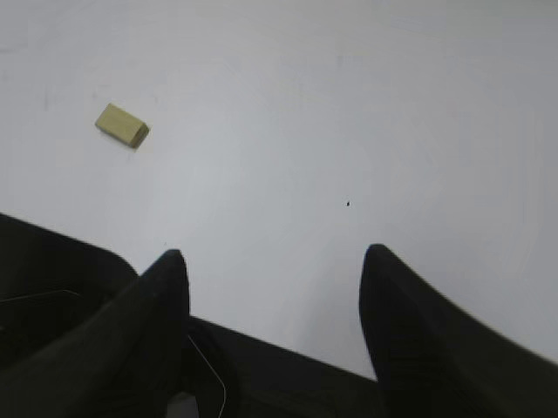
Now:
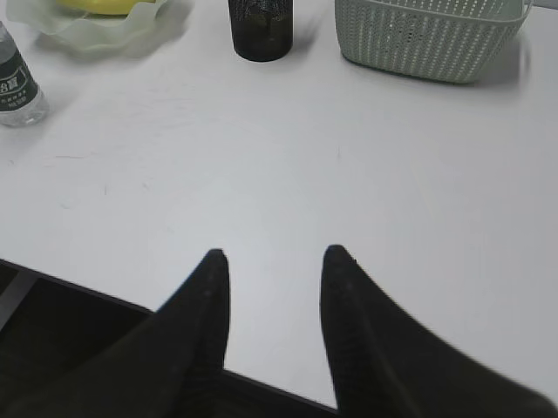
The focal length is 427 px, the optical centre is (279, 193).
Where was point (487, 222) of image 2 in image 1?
[501, 162]
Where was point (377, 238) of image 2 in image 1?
[375, 177]
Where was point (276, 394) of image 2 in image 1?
[256, 347]
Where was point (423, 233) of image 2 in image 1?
[427, 173]
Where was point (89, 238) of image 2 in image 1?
[35, 164]
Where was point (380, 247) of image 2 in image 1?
[377, 189]
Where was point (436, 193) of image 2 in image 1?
[449, 122]
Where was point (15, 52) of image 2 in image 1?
out of view
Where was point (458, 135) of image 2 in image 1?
[488, 40]
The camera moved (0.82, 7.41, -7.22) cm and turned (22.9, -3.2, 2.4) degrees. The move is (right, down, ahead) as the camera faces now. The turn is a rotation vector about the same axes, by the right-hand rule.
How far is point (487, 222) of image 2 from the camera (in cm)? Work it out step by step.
Match in image 1: (501, 162)
Lens distortion: small
Without the rotation = (501, 162) rotated by (-22.9, 3.2, -2.4) degrees = (547, 329)
Shift in y = 329 − 222 = 107 px
Pixels from centre = 329 − 193 = 136 px
Depth = (focal length × move down − pixels from centre × move ahead) ÷ shift = (427 × 7.41 − 136 × (-7.22)) ÷ 107 = (3164.07 − (-981.92)) ÷ 107 = 4145.99 ÷ 107 = 38.7 cm
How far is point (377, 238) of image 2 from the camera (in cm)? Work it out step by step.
Match in image 1: (375, 177)
Lens distortion: small
Without the rotation = (375, 177) rotated by (-22.9, 3.2, -2.4) degrees = (411, 351)
Shift in y = 351 − 238 = 113 px
Pixels from centre = 351 − 193 = 158 px
Depth = (focal length × move down − pixels from centre × move ahead) ÷ shift = (427 × 7.41 − 158 × (-7.22)) ÷ 113 = (3164.07 − (-1140.76)) ÷ 113 = 4304.83 ÷ 113 = 38.1 cm
